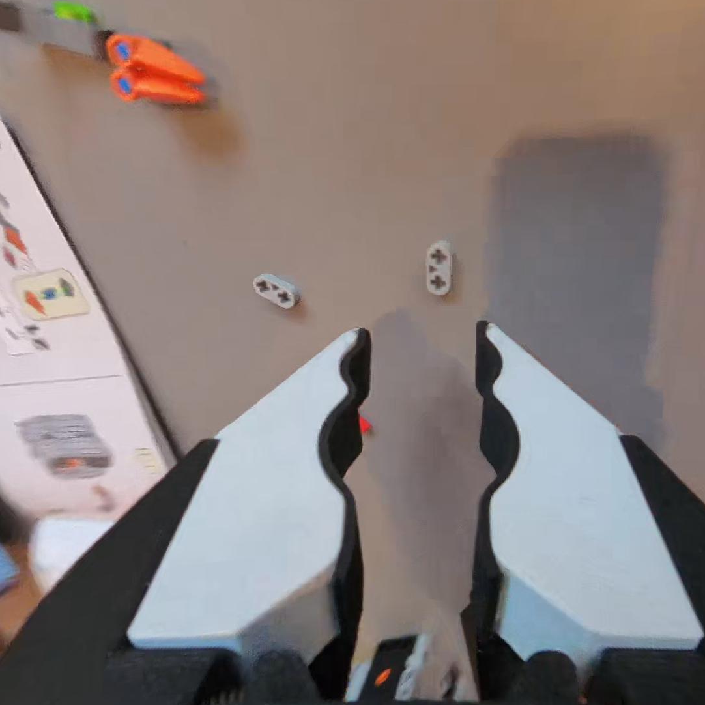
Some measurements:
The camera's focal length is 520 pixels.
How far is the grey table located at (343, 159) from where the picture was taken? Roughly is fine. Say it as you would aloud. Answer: sixteen centimetres
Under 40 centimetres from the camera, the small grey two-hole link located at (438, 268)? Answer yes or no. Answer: yes
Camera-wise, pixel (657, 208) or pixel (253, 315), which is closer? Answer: pixel (657, 208)
